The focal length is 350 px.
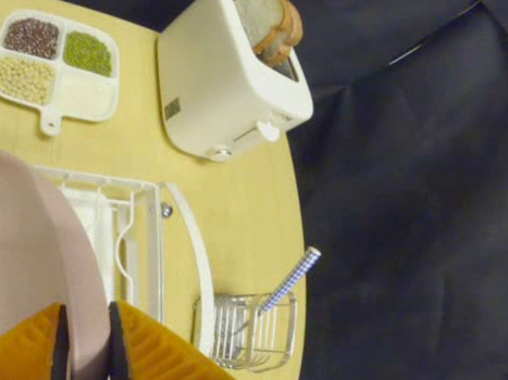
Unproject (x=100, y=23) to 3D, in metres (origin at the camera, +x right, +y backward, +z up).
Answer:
(-0.213, -0.451, 0.302)

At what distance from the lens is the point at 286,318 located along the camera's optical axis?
0.535 meters

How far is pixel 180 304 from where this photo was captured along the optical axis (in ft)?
1.283

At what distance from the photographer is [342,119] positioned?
3.252ft

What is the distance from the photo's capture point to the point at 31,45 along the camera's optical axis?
0.332m

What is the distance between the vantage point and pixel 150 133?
0.440 m

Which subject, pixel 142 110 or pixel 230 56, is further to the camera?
pixel 142 110

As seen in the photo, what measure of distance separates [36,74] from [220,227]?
0.329 meters

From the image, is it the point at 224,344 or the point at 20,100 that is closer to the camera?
the point at 20,100

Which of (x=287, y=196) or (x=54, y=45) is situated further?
(x=287, y=196)

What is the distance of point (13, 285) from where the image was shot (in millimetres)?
157

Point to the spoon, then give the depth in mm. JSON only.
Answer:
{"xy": [291, 279], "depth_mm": 329}

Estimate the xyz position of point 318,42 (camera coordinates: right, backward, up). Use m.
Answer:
(0.192, -0.766, 0.380)

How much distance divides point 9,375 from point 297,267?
282mm

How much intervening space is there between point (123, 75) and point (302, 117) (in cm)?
25.3

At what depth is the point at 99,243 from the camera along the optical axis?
12.98 inches

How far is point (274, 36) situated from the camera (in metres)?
0.380

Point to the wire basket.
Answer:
(248, 332)

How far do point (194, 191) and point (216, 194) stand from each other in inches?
1.57
